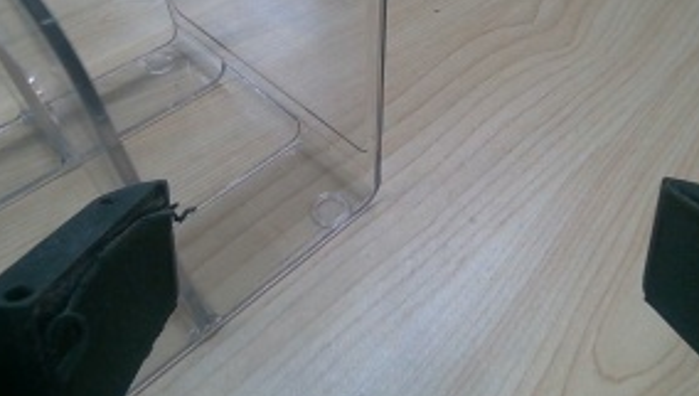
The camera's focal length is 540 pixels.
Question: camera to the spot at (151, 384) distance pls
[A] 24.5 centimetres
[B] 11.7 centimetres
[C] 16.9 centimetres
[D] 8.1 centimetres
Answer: C

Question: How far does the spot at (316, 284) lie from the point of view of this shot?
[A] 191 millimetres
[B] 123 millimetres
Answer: A

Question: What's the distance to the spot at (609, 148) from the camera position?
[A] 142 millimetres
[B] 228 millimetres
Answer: B

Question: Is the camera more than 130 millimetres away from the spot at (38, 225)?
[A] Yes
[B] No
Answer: A

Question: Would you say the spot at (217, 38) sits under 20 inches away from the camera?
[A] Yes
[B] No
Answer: A

